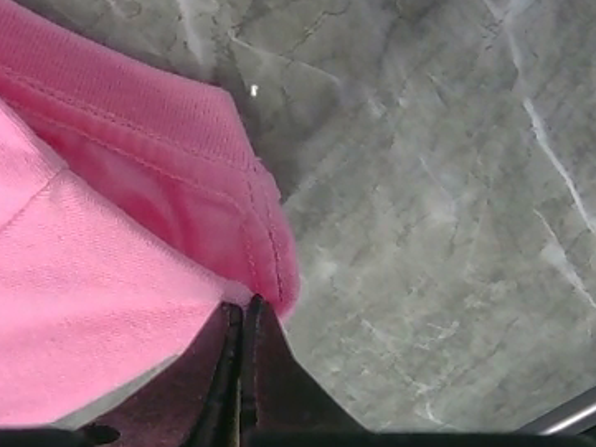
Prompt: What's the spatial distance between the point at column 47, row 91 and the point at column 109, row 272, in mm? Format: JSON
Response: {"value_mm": 51}

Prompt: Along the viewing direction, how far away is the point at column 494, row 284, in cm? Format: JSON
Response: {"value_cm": 19.8}

